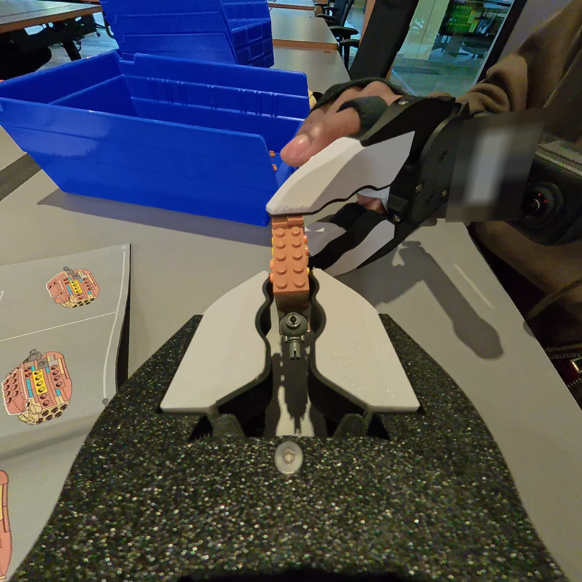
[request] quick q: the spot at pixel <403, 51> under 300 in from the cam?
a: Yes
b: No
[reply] a
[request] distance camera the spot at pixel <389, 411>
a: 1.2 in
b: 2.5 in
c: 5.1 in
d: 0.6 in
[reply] b
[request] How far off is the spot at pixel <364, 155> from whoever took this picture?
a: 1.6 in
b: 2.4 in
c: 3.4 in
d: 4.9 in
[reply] d
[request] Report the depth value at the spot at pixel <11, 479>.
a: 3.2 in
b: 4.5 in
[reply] b
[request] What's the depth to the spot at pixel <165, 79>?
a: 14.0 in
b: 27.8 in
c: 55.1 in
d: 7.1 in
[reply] a
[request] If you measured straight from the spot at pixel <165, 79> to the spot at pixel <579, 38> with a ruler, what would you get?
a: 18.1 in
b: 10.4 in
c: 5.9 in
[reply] a
